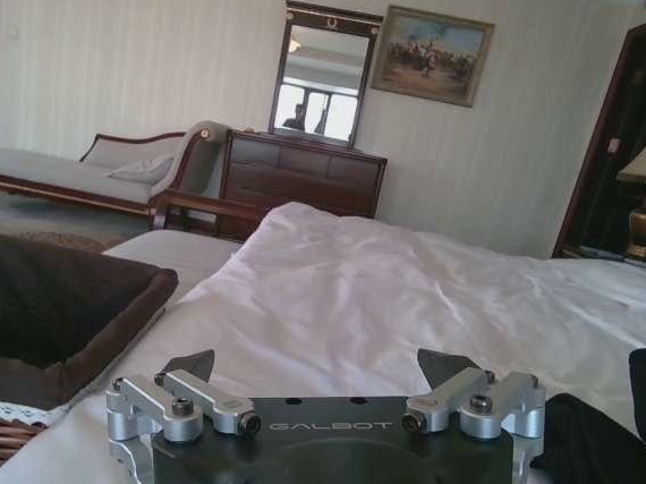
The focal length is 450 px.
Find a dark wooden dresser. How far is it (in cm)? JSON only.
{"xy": [270, 170], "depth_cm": 322.1}
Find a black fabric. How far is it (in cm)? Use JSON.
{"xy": [594, 460], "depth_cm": 41.1}
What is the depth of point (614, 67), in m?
3.33
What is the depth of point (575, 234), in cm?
350.6
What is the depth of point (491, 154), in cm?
355.0
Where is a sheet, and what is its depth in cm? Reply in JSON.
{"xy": [325, 306], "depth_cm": 73.0}
